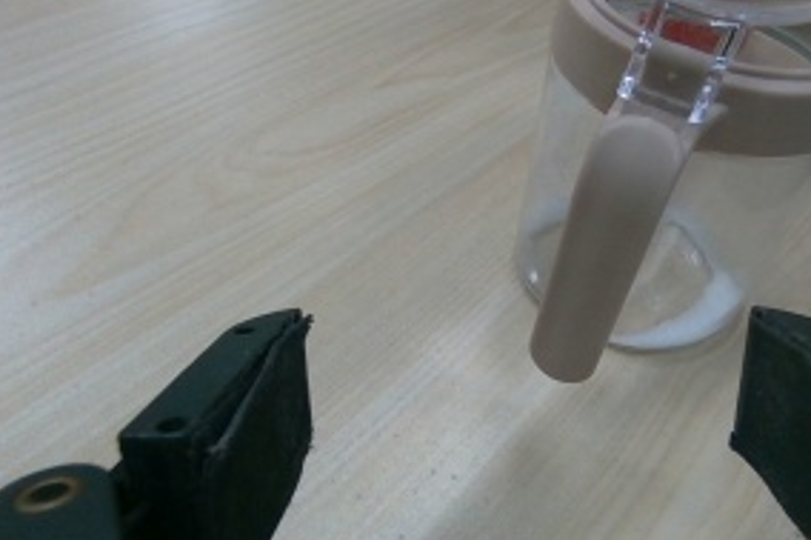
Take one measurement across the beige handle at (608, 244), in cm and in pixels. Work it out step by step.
True size ≈ 1.6 cm
Edges: (567, 227), (641, 259)
Apparent size = √((641 - 567)² + (259 - 227)²) = 81 px
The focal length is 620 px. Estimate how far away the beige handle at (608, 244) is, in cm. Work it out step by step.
Depth = focal length × true size / apparent size = 620 × 1.6 / 81 = 12.2 cm
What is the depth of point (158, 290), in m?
0.192
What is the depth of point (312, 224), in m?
0.218
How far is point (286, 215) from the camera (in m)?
0.219
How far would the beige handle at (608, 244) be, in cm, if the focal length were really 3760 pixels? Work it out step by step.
Depth = focal length × true size / apparent size = 3760 × 1.6 / 81 = 74.3 cm
